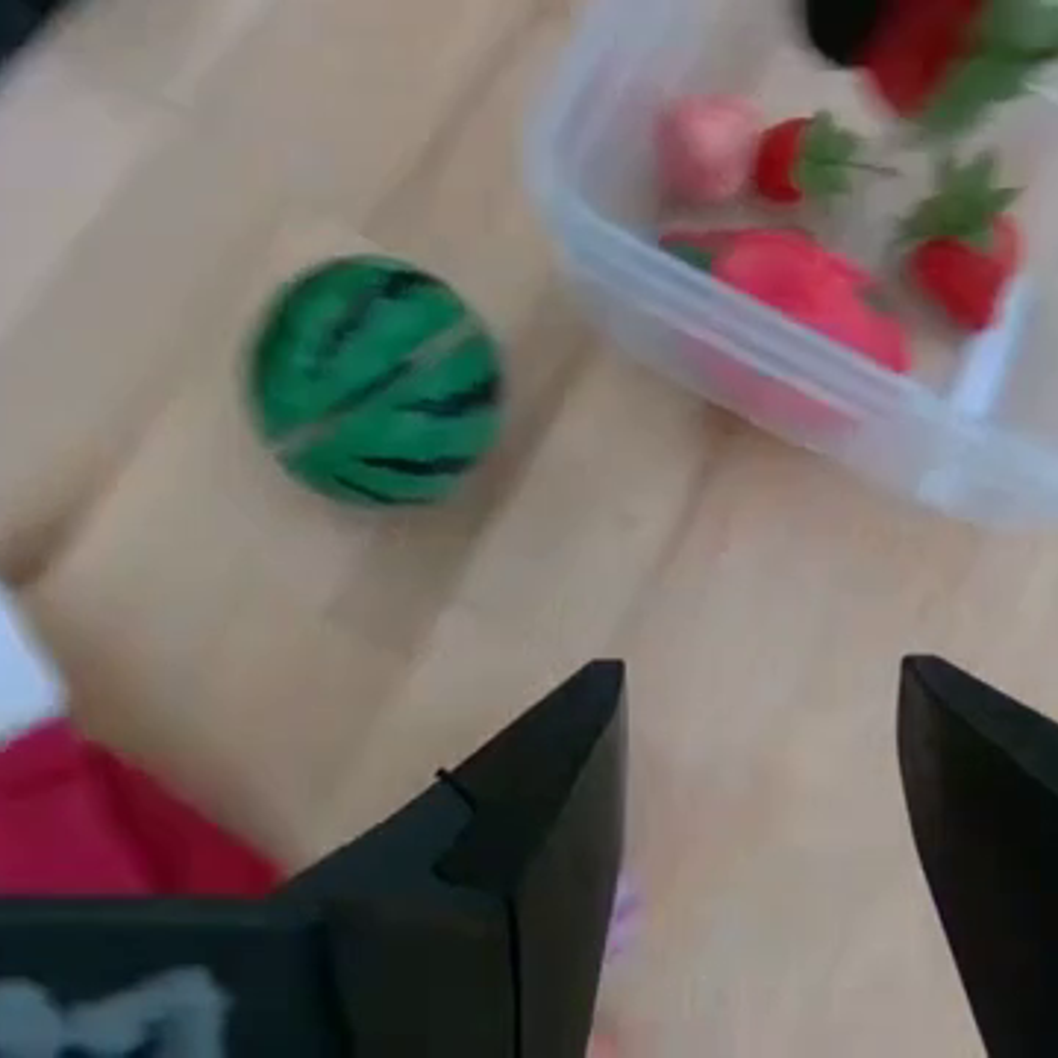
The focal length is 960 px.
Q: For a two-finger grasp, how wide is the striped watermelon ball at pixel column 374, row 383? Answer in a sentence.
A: Edge to edge, the striped watermelon ball at pixel column 374, row 383 spans 0.055 m.
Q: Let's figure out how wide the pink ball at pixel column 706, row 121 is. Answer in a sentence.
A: To fit around the pink ball at pixel column 706, row 121, the fingers should spread 0.028 m.
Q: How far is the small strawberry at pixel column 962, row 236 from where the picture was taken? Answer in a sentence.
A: Along the camera's viewing axis, the small strawberry at pixel column 962, row 236 is 0.267 m out.
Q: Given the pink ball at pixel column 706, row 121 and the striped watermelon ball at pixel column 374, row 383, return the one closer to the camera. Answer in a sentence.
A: Out of the pink ball at pixel column 706, row 121 and the striped watermelon ball at pixel column 374, row 383, closest to the camera is the striped watermelon ball.
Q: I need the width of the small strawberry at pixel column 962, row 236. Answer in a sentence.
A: The small strawberry at pixel column 962, row 236 is approximately 0.035 m in width.
